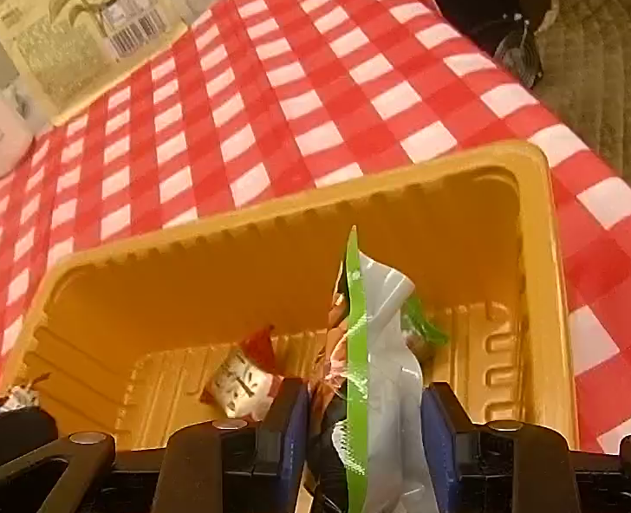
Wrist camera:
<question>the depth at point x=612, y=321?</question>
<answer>0.247 metres</answer>
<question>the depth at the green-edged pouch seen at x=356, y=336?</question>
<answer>0.133 metres</answer>
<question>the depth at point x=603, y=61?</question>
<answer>0.827 metres</answer>
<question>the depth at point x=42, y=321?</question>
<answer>0.329 metres</answer>
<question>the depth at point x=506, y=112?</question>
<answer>0.359 metres</answer>
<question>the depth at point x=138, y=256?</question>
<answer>0.321 metres</answer>
